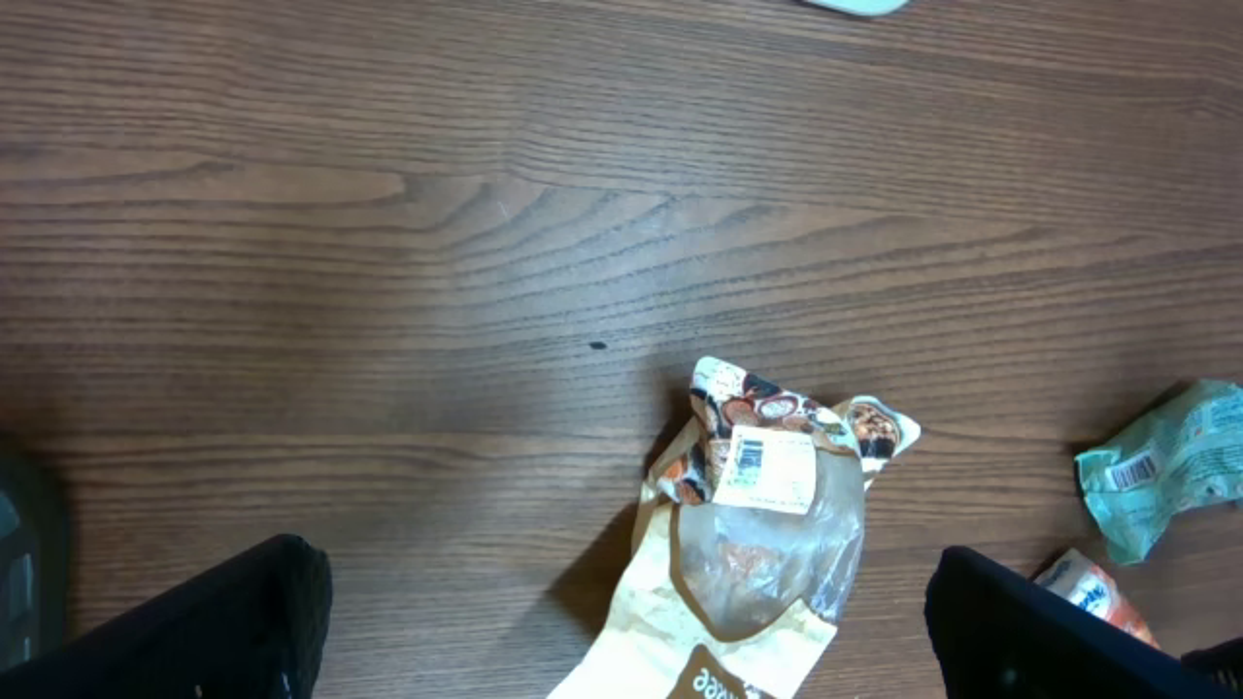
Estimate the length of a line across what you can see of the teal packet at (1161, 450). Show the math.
Actual size ≈ 6.1 cm
Edge pixels: (1142, 418), (1197, 507)
Size in the image = √((1197 - 1142)² + (507 - 418)²) = 105 px
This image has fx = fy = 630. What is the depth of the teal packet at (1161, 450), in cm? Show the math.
Distance = focal length · actual size / size in the image = 630 · 6.1 / 105 = 36.6 cm
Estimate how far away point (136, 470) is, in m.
0.28
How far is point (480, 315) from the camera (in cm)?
30.7
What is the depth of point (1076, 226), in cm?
38.6
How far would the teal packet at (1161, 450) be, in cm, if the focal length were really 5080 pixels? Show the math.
Distance = focal length · actual size / size in the image = 5080 · 6.1 / 105 = 295.1 cm
